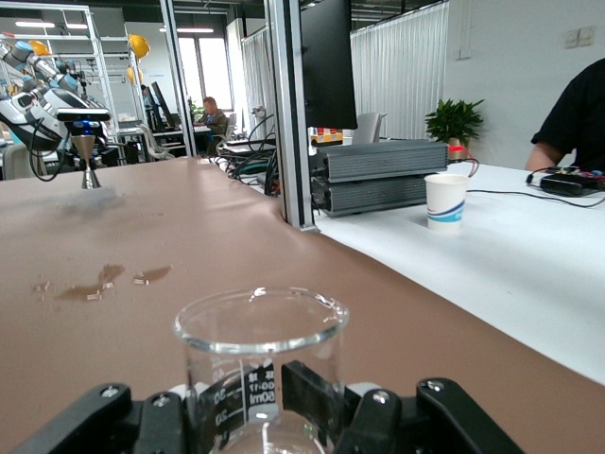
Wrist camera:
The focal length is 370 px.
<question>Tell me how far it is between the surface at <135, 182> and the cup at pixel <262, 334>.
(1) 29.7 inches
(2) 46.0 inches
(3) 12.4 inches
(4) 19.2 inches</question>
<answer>(2) 46.0 inches</answer>
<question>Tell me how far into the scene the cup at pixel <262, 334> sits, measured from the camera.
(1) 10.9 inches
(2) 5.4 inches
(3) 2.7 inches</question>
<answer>(2) 5.4 inches</answer>
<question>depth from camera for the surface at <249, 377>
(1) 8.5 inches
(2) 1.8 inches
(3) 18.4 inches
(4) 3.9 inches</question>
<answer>(4) 3.9 inches</answer>
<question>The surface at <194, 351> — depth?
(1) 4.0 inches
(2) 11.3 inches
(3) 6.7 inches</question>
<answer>(1) 4.0 inches</answer>
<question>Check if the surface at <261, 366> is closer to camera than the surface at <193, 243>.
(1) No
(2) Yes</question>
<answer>(2) Yes</answer>
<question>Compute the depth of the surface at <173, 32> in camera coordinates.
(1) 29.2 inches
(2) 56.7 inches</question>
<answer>(2) 56.7 inches</answer>
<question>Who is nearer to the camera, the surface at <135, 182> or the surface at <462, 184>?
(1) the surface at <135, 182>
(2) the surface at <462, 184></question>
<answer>(2) the surface at <462, 184></answer>
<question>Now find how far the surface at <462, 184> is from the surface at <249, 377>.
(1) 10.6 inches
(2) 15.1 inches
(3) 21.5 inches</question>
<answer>(3) 21.5 inches</answer>
